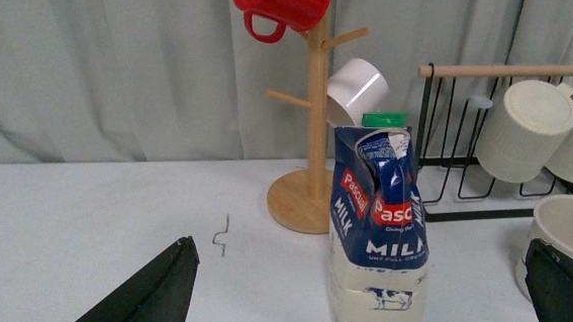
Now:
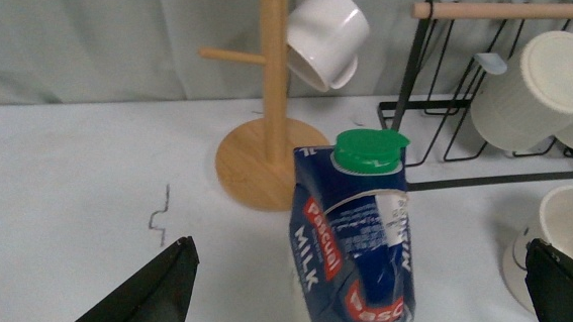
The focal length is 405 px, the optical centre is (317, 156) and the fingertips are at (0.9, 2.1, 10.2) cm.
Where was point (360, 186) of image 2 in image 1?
[378, 130]
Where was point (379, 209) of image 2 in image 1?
[390, 141]
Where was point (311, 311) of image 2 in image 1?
[347, 249]
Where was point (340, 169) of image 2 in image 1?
[365, 127]
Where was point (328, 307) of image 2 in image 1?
[360, 232]
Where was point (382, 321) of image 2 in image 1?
[397, 222]
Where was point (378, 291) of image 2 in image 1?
[392, 194]
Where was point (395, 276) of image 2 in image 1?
[403, 179]
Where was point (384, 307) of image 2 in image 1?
[397, 205]
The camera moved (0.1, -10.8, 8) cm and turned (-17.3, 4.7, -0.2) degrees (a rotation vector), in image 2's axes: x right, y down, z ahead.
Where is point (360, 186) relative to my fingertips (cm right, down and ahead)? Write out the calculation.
Same point in image 1: (378, 130)
Lens distortion: small
Without the rotation = (378, 130) rotated by (17.3, -4.7, 0.2) degrees = (347, 2)
Shift in y = 2 - 186 = -184 px
Pixels from centre = 2 - 156 = -154 px
Depth = (focal length · move down - pixels from centre · move ahead) / shift = (405 · (-10.8) - (-154) · 8) / (-184) = (-4374 - (-1232)) / (-184) = -3142 / (-184) = 17.1 cm
Right of the camera = (x - centre x) · depth / focal length = (360 - 317) · 17.1 / 405 = 1.8 cm
Down from the camera = (y - centre y) · depth / focal length = (186 - 156) · 17.1 / 405 = 1.3 cm
Offset = (right, down, depth) - fingertips = (1.8, 1.3, 17.1) - (0.9, 2.1, 10.2) = (0.9, -0.8, 6.9) cm
Would the fingertips close on that exact spot? no
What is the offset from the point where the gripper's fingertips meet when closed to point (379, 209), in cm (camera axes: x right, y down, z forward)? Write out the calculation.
Same point in image 1: (390, 141)
Lens distortion: small
Without the rotation = (390, 141) rotated by (17.3, -4.7, 0.2) degrees = (359, 14)
Shift in y = 14 - 209 = -195 px
Pixels from centre = 14 - 156 = -142 px
Depth = (focal length · move down - pixels from centre · move ahead) / shift = (405 · (-10.8) - (-142) · 8) / (-195) = (-4374 - (-1136)) / (-195) = -3238 / (-195) = 16.6 cm
Right of the camera = (x - centre x) · depth / focal length = (379 - 317) · 16.6 / 405 = 2.5 cm
Down from the camera = (y - centre y) · depth / focal length = (209 - 156) · 16.6 / 405 = 2.2 cm
Offset = (right, down, depth) - fingertips = (2.5, 2.2, 16.6) - (0.9, 2.1, 10.2) = (1.6, 0.1, 6.4) cm
Would the fingertips close on that exact spot? no
